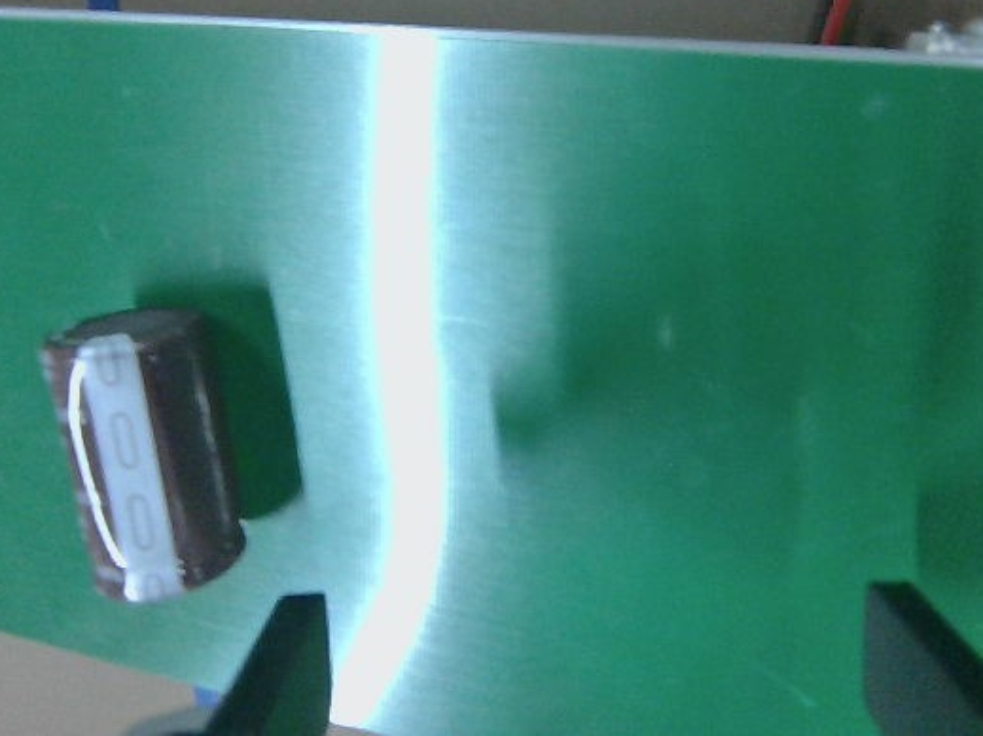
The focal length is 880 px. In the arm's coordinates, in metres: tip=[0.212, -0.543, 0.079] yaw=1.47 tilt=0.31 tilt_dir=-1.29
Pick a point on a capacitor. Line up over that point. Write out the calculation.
Capacitor: at (127, 375)
Going straight down, the gripper lands at: (606, 565)
Offset right in the picture ≈ -0.087 m
Offset up in the picture ≈ 0.040 m
Picture right, in the arm's axes = (cos(yaw), sin(yaw)) = (cos(1.47), sin(1.47)) = (0.101, 0.995)
Picture up, in the arm's axes = (-sin(yaw), cos(yaw)) = (-0.995, 0.101)
Move = offset right × picture right + offset up × picture up = -0.087 × (0.101, 0.995) + 0.040 × (-0.995, 0.101) = (-0.049, -0.083) m
Goal = tip + move = (0.212, -0.543) + (-0.049, -0.083) = (0.163, -0.626) m
Distance to move = √((-0.049)² + (-0.083)²) = 0.096 m
Lined up already (within 0.02 m)? 0.096 ≥ 0.02, so no
